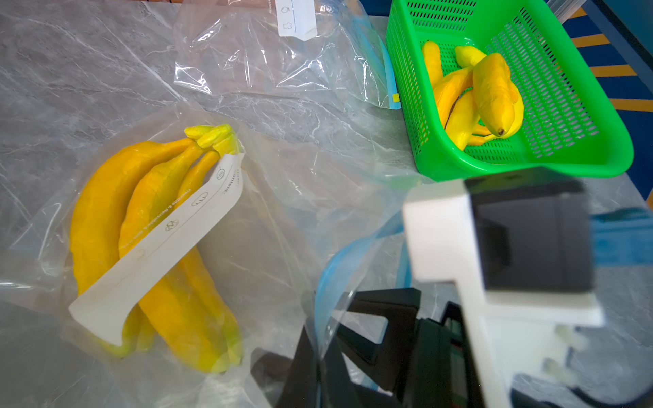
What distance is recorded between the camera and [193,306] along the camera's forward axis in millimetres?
190

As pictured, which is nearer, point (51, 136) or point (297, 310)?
point (297, 310)

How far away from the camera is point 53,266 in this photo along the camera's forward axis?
23.3 cm

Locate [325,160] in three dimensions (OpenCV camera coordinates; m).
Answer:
(0.008, -0.051, 0.321)

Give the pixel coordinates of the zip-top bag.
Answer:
(283, 218)

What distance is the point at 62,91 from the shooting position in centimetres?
30.3

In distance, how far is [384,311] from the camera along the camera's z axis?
140 mm

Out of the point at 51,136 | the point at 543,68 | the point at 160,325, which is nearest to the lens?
the point at 160,325

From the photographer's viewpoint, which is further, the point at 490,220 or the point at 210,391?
the point at 210,391

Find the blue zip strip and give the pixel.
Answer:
(339, 269)

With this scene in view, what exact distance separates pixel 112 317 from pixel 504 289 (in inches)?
8.57

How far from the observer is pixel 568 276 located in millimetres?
59

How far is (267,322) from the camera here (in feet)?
0.79

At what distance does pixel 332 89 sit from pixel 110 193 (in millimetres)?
308

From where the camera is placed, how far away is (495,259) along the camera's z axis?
0.210 ft

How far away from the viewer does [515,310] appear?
64 mm

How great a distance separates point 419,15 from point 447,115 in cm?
23.7

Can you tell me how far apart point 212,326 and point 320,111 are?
0.963 feet

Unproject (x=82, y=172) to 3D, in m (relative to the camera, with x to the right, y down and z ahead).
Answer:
(-0.281, -0.031, 0.270)
